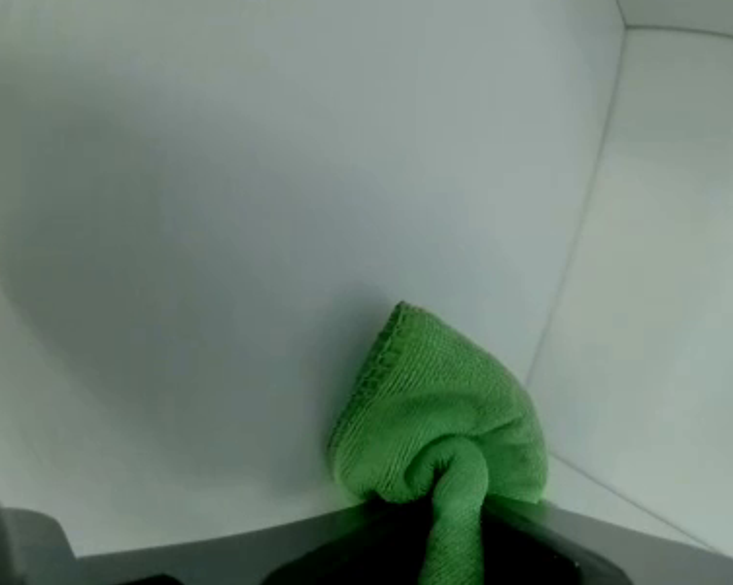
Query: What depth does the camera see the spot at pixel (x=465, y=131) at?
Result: Close to 9.1 cm.
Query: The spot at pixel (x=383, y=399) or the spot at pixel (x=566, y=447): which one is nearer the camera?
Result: The spot at pixel (x=383, y=399) is in front.
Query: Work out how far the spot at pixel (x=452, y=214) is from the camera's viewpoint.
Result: That's 10.0 cm.
